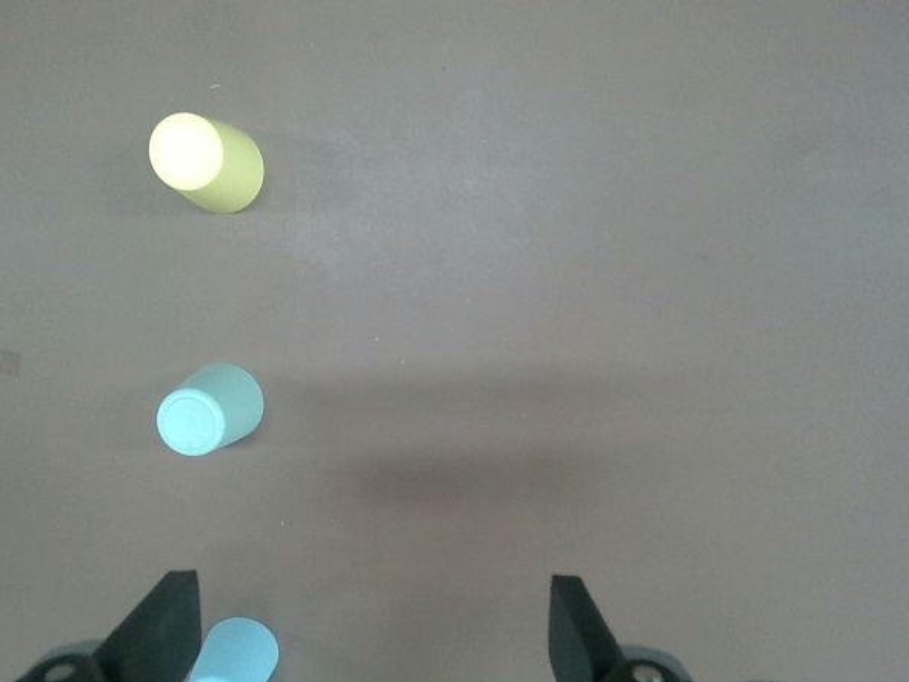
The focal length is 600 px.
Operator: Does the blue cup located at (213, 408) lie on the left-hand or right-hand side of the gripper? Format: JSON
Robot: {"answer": "left"}
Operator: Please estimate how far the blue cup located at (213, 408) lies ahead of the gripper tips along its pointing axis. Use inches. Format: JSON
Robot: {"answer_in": 12.5}
